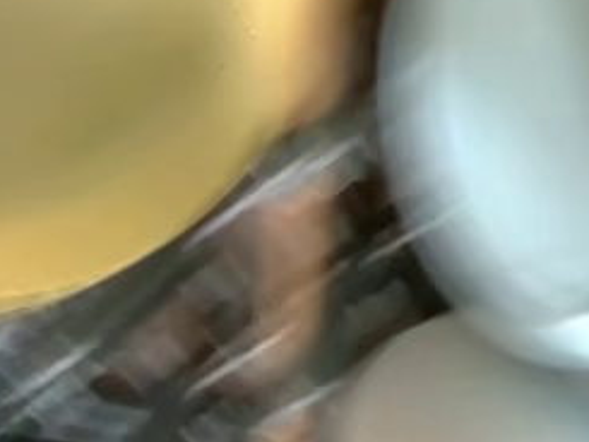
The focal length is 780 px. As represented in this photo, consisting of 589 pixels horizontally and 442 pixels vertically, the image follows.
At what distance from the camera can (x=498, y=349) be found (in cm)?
17.8

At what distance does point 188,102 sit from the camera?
0.175m

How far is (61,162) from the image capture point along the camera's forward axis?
5.87 inches

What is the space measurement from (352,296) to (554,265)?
0.322 feet

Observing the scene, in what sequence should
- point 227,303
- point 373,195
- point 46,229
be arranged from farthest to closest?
point 227,303 → point 373,195 → point 46,229

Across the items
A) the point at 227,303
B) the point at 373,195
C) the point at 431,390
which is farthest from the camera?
the point at 227,303

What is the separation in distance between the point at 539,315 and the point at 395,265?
8.7cm

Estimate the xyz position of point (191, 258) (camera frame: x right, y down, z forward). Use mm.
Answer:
(-31, 12, 252)

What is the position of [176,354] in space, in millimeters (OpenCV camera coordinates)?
(-37, 44, 269)

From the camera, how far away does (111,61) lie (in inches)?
6.28

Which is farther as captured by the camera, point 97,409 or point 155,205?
point 97,409

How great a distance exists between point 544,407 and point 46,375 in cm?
17.7

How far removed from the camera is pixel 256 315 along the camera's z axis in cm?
25.5

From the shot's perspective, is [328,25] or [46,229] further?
[328,25]

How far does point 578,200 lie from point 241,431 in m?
0.170

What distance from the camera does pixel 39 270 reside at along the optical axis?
13.6cm

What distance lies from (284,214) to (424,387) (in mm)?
79

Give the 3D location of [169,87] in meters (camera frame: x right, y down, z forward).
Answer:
(-0.025, -0.028, 0.172)

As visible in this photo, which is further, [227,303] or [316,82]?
[227,303]

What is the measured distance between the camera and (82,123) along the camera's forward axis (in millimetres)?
154

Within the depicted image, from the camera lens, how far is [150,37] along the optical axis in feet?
0.548

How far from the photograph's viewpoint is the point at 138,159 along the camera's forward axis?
163 mm

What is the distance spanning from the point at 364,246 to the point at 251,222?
1.54 inches
